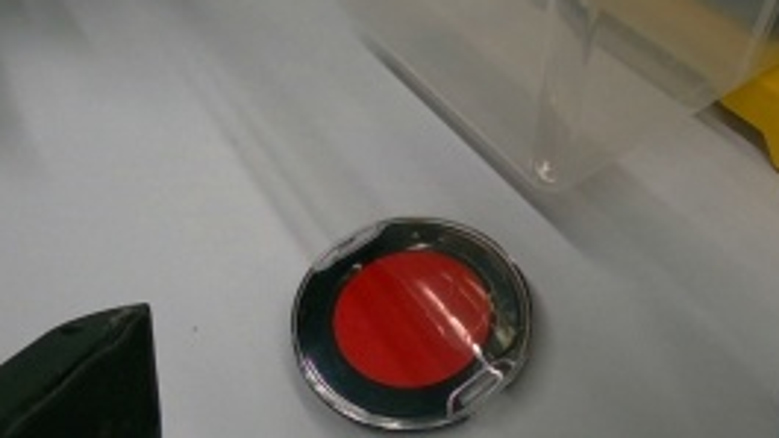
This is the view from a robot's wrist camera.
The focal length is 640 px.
Find the true width of the red disc. Measure in m. Roughly is fine. 0.04
distance camera the red disc
Measure in m. Roughly is fine. 0.16
